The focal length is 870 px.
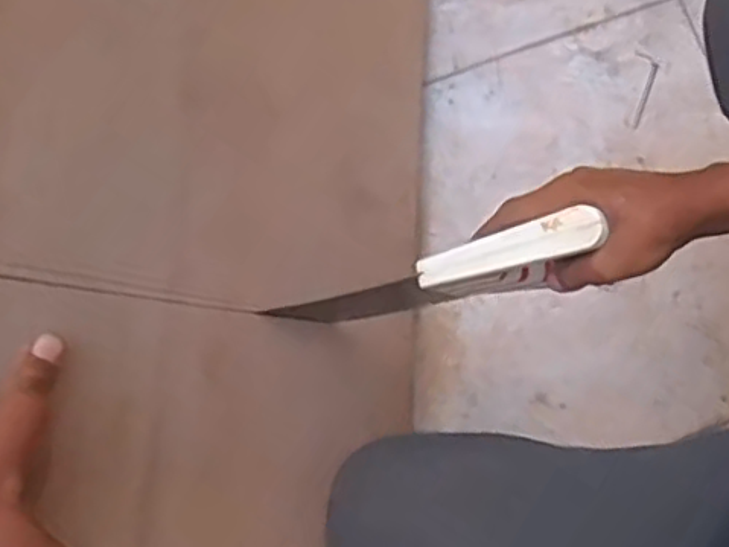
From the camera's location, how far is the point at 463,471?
1.888ft

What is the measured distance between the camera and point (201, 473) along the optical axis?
57.5cm

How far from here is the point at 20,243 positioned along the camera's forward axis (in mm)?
498

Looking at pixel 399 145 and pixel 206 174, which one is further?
pixel 399 145

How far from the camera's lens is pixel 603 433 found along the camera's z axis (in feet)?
2.494

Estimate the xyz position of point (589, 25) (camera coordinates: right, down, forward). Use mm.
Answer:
(227, -250, 831)

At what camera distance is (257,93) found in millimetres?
653

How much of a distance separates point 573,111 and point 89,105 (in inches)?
17.84

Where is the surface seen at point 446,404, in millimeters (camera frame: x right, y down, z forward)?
(79, 116, 788)

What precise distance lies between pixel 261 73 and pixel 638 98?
0.369 meters

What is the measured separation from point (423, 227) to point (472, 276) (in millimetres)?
282

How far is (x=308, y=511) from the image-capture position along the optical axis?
64.3 centimetres

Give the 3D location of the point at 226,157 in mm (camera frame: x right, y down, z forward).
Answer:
(-88, -80, 618)

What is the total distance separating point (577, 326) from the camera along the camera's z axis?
0.779 metres

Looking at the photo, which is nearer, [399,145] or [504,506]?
[504,506]

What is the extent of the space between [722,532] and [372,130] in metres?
0.438

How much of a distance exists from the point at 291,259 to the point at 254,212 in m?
0.047

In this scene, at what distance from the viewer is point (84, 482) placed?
50.6 cm

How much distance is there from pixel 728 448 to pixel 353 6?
0.479m

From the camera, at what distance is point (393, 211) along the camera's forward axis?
2.576 feet
